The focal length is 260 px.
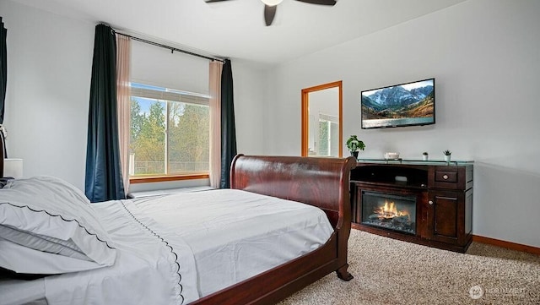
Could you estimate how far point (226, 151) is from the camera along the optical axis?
4.71 meters

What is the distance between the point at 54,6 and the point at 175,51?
1.56 m

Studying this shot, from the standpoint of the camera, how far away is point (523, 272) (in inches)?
84.3

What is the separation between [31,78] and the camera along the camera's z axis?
9.95ft

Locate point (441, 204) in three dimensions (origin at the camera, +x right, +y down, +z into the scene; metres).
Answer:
(1.81, 0.55, 2.71)

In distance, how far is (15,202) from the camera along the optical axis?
90 centimetres

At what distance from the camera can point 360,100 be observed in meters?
3.92

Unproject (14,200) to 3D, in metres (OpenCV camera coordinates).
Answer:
(-0.91, 0.17, 0.92)

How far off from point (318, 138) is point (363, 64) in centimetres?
195

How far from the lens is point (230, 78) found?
4.82 m

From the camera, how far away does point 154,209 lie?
73.2 inches

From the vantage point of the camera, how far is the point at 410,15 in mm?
3271

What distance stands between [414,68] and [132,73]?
13.0ft

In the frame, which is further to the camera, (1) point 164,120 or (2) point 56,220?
(1) point 164,120

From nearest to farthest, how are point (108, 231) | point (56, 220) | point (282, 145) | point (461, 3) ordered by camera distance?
point (56, 220), point (108, 231), point (461, 3), point (282, 145)

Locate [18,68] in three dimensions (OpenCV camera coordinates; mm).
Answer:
(-2888, -971, 2961)

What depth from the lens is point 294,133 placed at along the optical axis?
4.97 meters

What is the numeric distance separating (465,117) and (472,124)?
0.11m

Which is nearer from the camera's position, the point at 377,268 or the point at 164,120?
the point at 377,268

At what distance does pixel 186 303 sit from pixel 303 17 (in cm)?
333

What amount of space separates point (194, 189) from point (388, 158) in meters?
2.93

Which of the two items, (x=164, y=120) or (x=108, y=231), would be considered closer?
(x=108, y=231)

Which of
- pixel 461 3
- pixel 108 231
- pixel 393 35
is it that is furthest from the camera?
pixel 393 35
